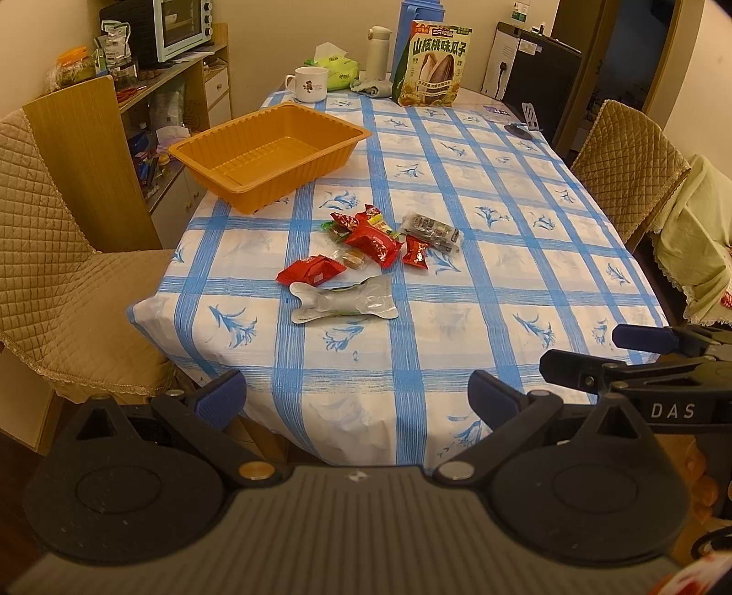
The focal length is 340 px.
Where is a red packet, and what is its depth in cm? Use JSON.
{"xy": [310, 270], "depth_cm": 37.4}
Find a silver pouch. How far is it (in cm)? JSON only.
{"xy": [344, 300], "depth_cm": 35.7}
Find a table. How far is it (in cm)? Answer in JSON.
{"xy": [526, 256], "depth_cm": 46.8}
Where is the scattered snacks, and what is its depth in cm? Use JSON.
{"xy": [380, 236], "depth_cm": 41.2}
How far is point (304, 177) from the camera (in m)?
0.500
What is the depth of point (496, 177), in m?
0.615
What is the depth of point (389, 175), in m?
0.565
